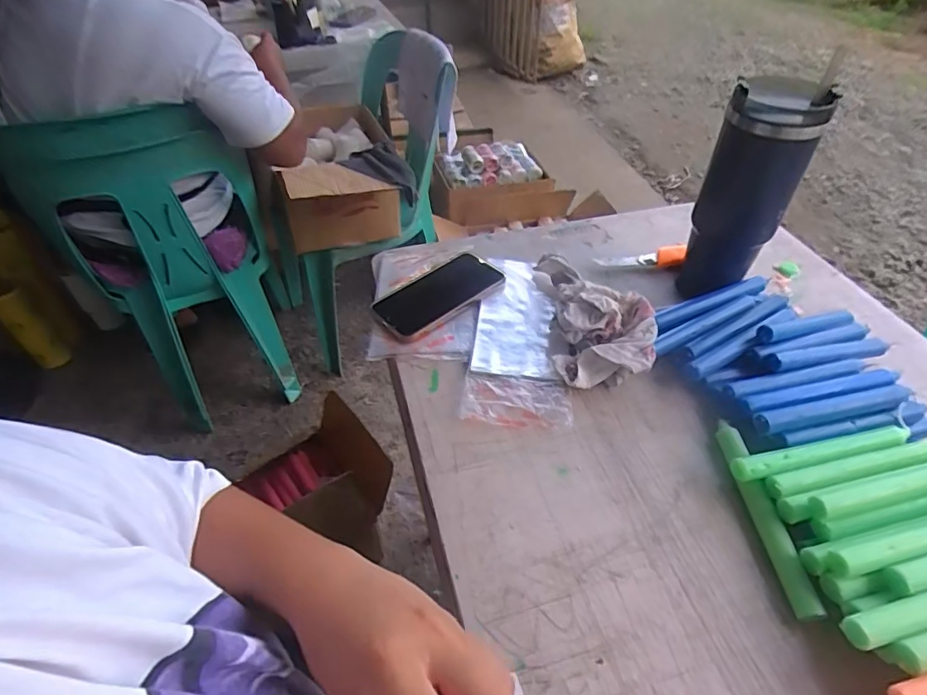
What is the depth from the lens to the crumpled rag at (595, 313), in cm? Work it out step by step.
Opposite edges: (566, 260), (567, 384)
Real span across the view ≈ 13.5 cm
Span in the image = √((567 - 566)² + (384 - 260)²) = 124 px
Focal length ≈ 510 px
Depth = focal length × real span / span in the image = 510 × 13.5 / 124 = 55.5 cm
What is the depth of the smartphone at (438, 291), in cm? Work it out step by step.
Opposite edges: (384, 326), (494, 266)
Real span across the view ≈ 15.0 cm
Span in the image = √((494 - 384)² + (326 - 266)²) = 125 px
Depth = focal length × real span / span in the image = 510 × 15.0 / 125 = 61.2 cm
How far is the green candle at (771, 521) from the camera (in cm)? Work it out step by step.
Opposite edges: (720, 421), (813, 619)
Real span across the view ≈ 17.8 cm
Span in the image = √((813 - 720)² + (619 - 421)²) = 219 px
Depth = focal length × real span / span in the image = 510 × 17.8 / 219 = 41.5 cm
